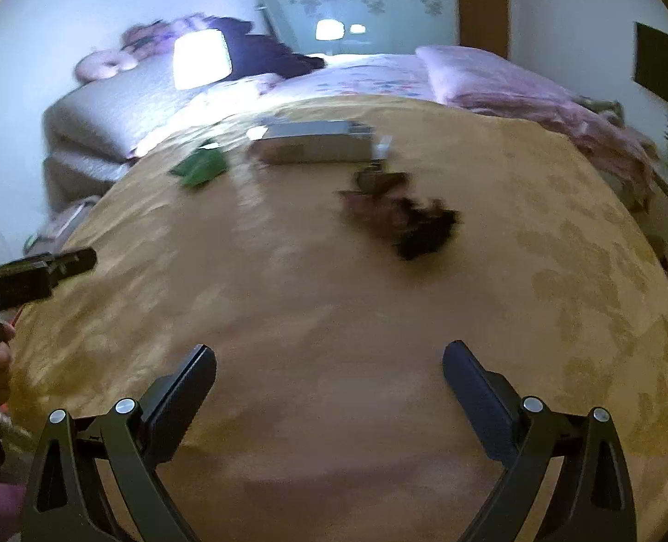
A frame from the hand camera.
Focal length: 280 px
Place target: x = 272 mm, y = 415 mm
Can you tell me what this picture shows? An open two-fingered gripper faces a table covered with a yellow-brown cloth, with a box, a small green item and a dark crumpled item on it, and a bed and a glowing lamp behind.
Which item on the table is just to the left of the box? The small green crumpled item is just to the left of the box.
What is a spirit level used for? A spirit level is used to check whether a surface is perfectly horizontal or vertical.
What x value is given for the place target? The x value for the place target is 272 mm.
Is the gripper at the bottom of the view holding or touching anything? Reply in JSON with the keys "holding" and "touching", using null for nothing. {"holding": null, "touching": null}
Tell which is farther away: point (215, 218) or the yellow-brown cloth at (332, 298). Point (215, 218).
